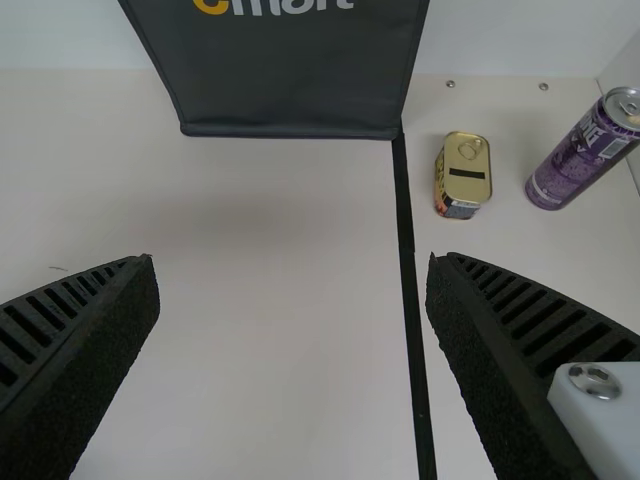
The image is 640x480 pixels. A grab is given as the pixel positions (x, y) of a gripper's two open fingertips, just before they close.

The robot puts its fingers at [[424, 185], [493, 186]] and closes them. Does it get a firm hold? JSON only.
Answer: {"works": true}

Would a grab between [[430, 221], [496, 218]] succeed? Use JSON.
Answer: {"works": false, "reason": "slips"}

